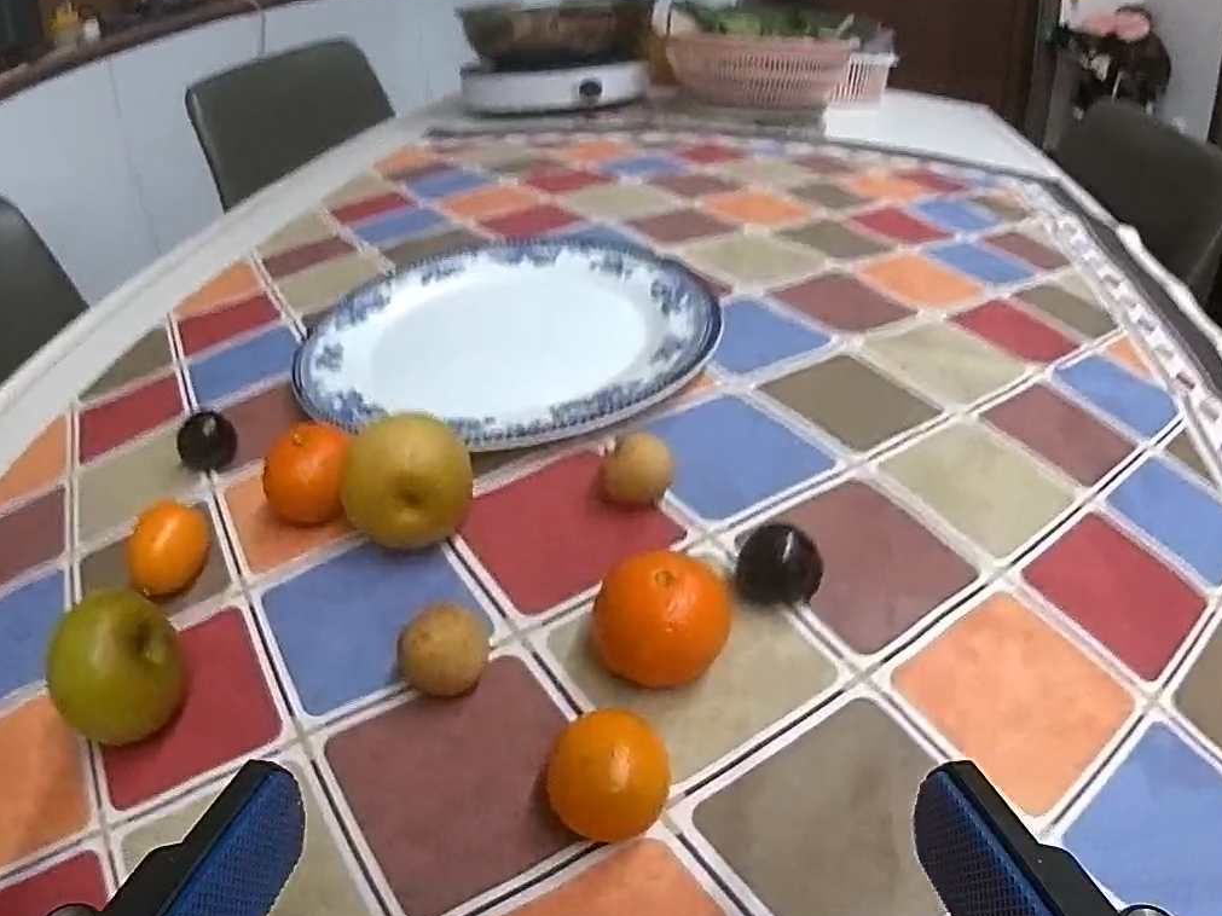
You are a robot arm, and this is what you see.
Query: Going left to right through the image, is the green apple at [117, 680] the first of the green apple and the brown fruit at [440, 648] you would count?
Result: yes
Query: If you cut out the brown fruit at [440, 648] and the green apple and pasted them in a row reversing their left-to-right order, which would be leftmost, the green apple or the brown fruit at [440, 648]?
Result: the brown fruit
